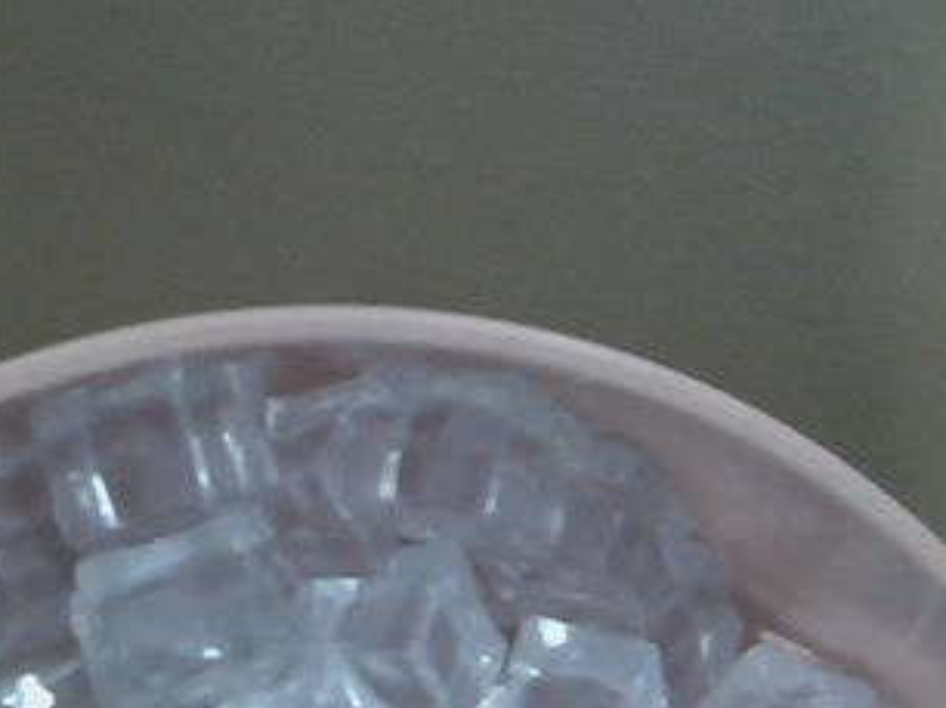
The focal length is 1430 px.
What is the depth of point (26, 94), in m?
0.237
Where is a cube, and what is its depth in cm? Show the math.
Location: (159, 449)
Endpoints: (51, 480), (265, 421)
Size in pixels = √((265 − 51)² + (480 − 421)²) = 222 px
True size ≈ 3.0 cm
Distance = focal length × true size / size in pixels = 1430 × 3.0 / 222 = 19.3 cm
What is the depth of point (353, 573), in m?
0.196
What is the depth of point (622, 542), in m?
0.192
